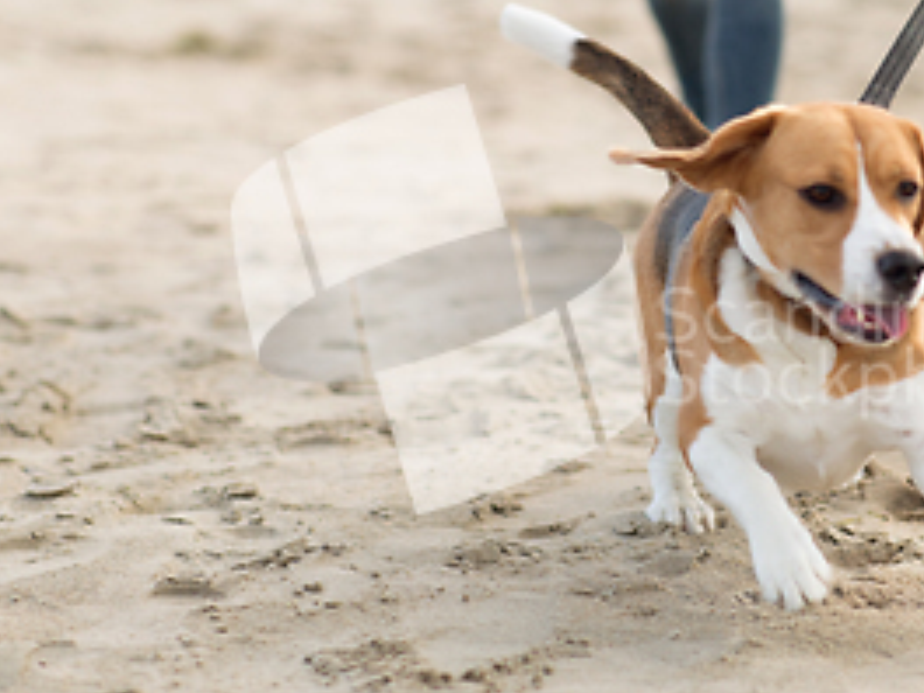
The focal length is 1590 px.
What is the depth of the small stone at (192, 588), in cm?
240.2
